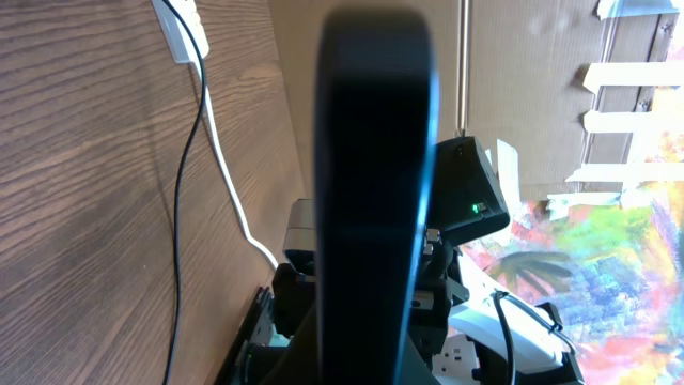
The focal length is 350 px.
Pixel (131, 323) is at a depth of 35.1 centimeters.
Of pixel (588, 319) and pixel (122, 283), the one in front from the camera's view is pixel (122, 283).
Relative to the camera, pixel (43, 231) sits at a depth of 26.9 centimeters.
Between pixel (144, 55) and pixel (630, 264), the one that lies farther from the camera is pixel (630, 264).
